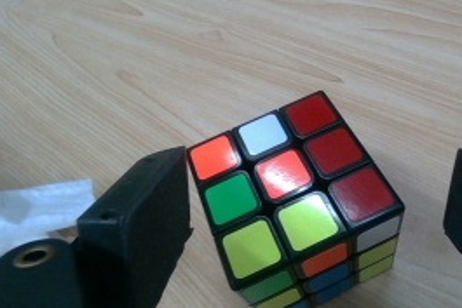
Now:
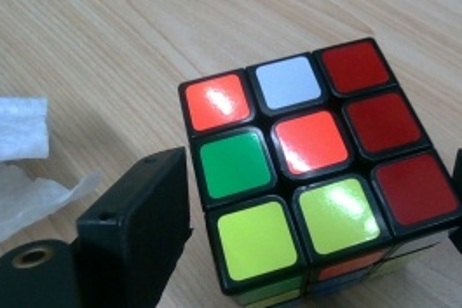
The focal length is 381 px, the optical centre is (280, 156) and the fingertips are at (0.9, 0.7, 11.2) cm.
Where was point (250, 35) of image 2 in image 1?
[242, 101]
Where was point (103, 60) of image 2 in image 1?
[129, 142]
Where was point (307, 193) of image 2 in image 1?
[284, 210]
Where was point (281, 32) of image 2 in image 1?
[267, 94]
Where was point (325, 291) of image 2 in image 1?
[325, 293]
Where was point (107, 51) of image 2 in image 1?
[131, 134]
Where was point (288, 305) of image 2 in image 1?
out of view
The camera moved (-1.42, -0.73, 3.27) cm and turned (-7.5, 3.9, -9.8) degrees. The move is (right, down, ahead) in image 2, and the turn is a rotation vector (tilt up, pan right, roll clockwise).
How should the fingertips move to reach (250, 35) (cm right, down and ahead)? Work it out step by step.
In image 1: (242, 101)
Lens distortion: small
Corrected for the turn = (242, 101) rotated by (7.5, -3.9, 9.8) degrees = (229, 40)
Shift in x = 229 - 250 = -21 px
Pixels from centre = 229 - 280 = -51 px
Depth = (focal length × move right - pixels from centre × move ahead) / shift = (381 × (-1.42) - (-51) × 3.27) / (-21) = (-541.02 - (-166.77)) / (-21) = -374.25 / (-21) = 17.8 cm
Right of the camera = (x - centre x) × depth / focal length = (250 - 280) × 17.8 / 381 = -1.4 cm
Down from the camera = (y - centre y) × depth / focal length = (35 - 156) × 17.8 / 381 = -5.7 cm
Offset = (right, down, depth) - fingertips = (-1.4, -5.7, 17.8) - (0.9, 0.7, 11.2) = (-2.3, -6.4, 6.6) cm
Between the fingers? no
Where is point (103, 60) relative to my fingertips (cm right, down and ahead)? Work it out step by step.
In image 1: (129, 142)
Lens distortion: small
Corrected for the turn = (129, 142) rotated by (7.5, -3.9, 9.8) degrees = (104, 61)
Shift in x = 104 - 103 = 1 px, too small to triangulate
Estimated depth ≈ 17.9 cm
Right of the camera = (x - centre x) × depth / focal length = (103 - 280) × 17.9 / 381 = -8.3 cm
Down from the camera = (y - centre y) × depth / focal length = (60 - 156) × 17.9 / 381 = -4.5 cm
Offset = (right, down, depth) - fingertips = (-8.3, -4.5, 17.9) - (0.9, 0.7, 11.2) = (-9.2, -5.2, 6.7) cm
Between the fingers? no
